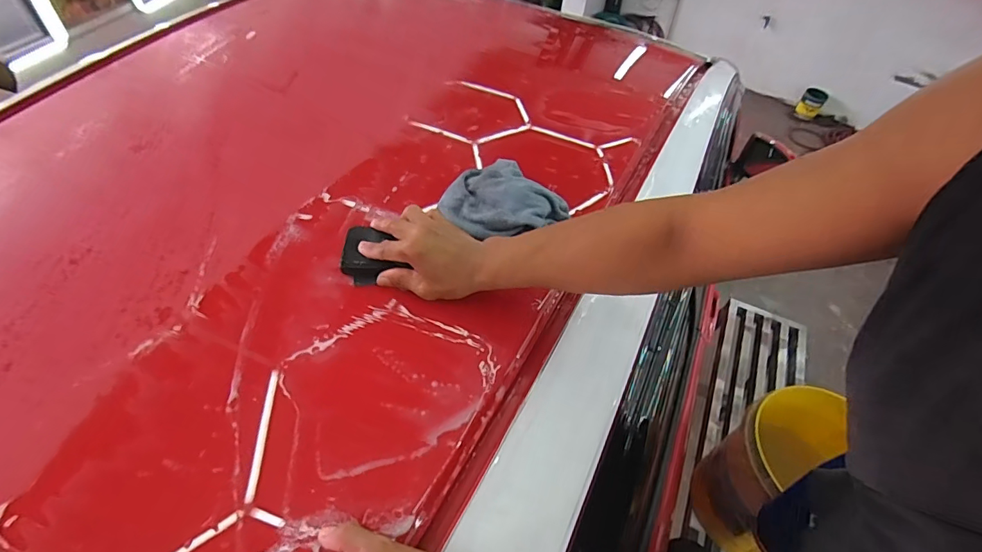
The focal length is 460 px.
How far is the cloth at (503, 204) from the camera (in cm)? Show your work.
Edge pixels: (436, 205), (569, 216)
True size ≈ 17.6 cm
Size in the image = √((569 − 436)² + (216 − 205)²) = 133 px
Depth = focal length × true size ÷ size in the image = 460 × 17.6 ÷ 133 = 60.9 cm
